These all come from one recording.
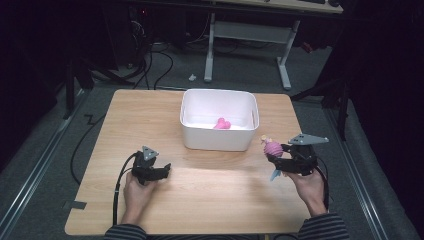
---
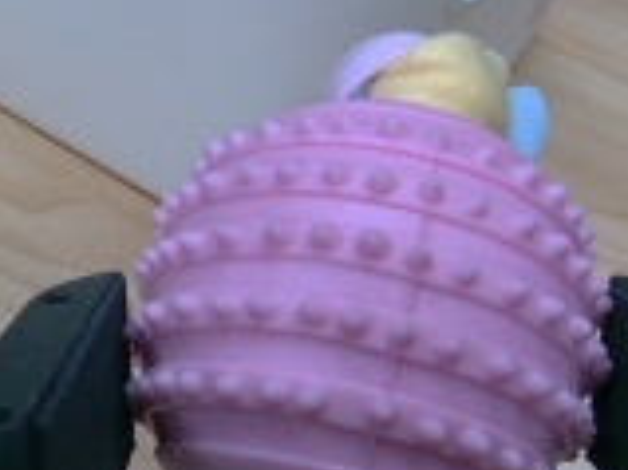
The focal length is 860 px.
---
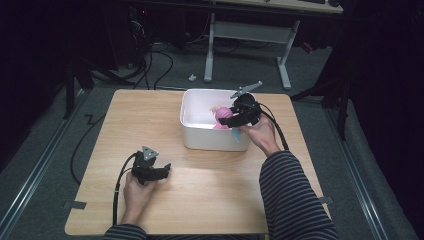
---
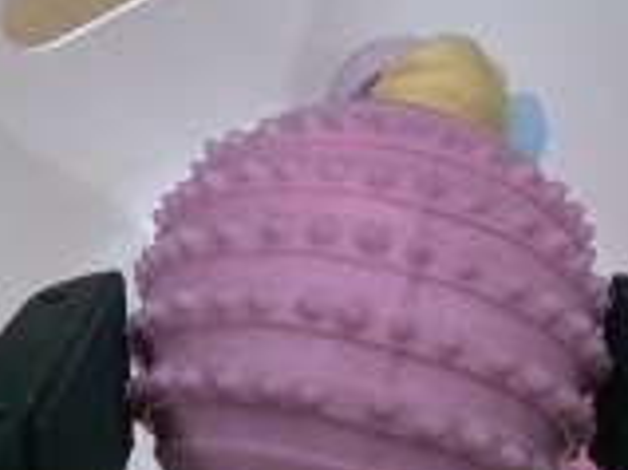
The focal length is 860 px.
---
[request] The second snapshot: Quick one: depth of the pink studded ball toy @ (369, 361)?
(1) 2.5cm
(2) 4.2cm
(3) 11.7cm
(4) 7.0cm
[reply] 4
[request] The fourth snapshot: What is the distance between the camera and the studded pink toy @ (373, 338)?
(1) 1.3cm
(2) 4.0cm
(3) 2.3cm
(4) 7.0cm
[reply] 4
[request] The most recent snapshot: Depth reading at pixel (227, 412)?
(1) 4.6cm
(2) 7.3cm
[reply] 2
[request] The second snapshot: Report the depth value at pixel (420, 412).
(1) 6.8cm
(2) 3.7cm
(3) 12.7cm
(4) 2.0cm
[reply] 1
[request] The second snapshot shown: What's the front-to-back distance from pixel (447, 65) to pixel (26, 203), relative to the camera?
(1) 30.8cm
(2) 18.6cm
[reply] 2
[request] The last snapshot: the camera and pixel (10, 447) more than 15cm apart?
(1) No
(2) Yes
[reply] 1
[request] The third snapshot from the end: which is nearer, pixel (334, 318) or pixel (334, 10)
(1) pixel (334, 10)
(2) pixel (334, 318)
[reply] 2
